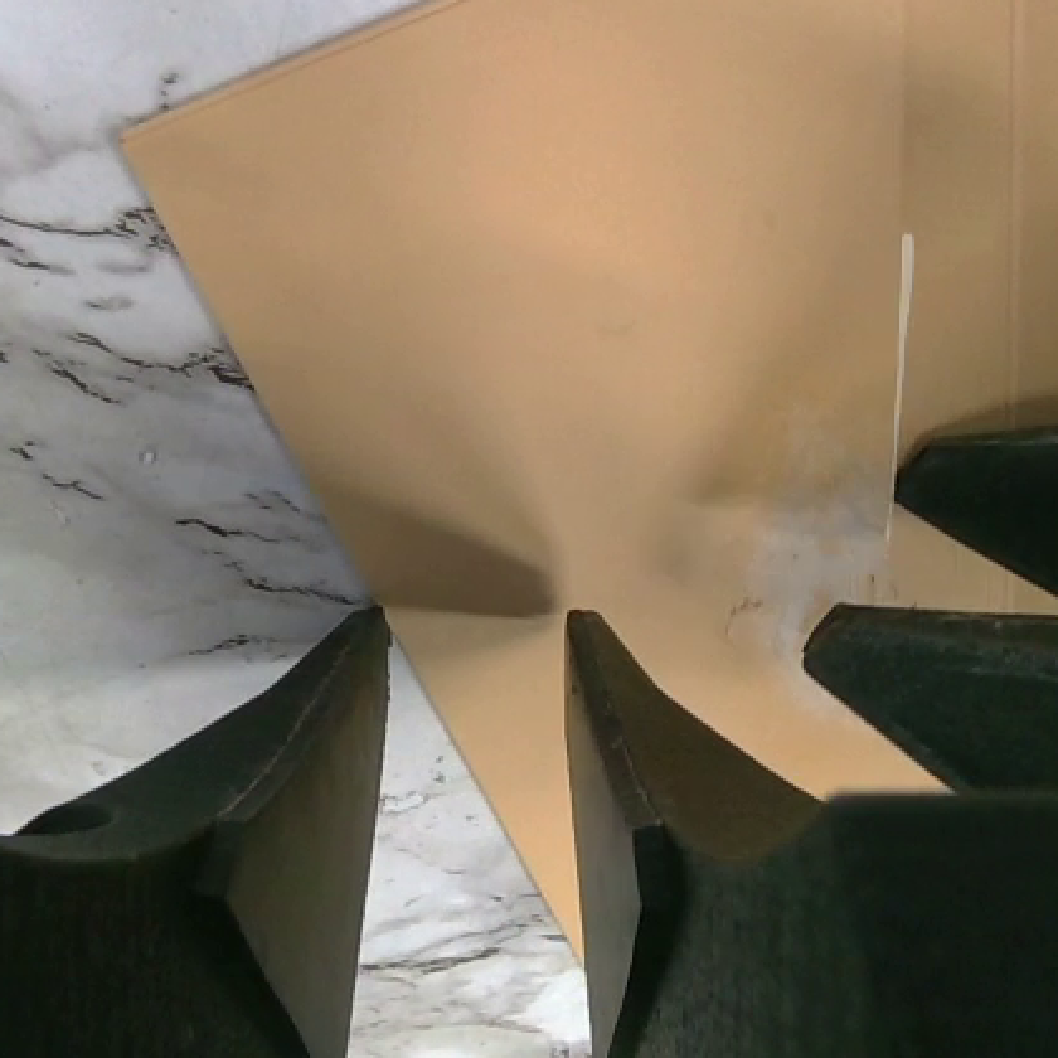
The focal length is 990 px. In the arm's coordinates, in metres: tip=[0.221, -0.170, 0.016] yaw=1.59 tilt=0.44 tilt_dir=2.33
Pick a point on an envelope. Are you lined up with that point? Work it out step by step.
Envelope: pixel (603, 260)
Spot straight below the gripper: (465, 610)
Error right in the picture ≈ 0.020 m
Error up in the picture ≈ 0.055 m
Picture right, in the arm's axes = (cos(yaw), sin(yaw)) = (cos(1.59), sin(1.59)) = (-0.019, 1.000)
Picture up, in the arm's axes = (-sin(yaw), cos(yaw)) = (-1.000, -0.019)
Move = error right × picture right + error up × picture up = 0.020 × (-0.019, 1.000) + 0.055 × (-1.000, -0.019) = (-0.055, 0.019) m
Target = tip + move = (0.221, -0.170) + (-0.055, 0.019) = (0.166, -0.151) m
Length of the move = √((-0.055)² + 0.019²) = 0.058 m
Lined up (within 0.02 m)? 0.058 ≥ 0.02, so no
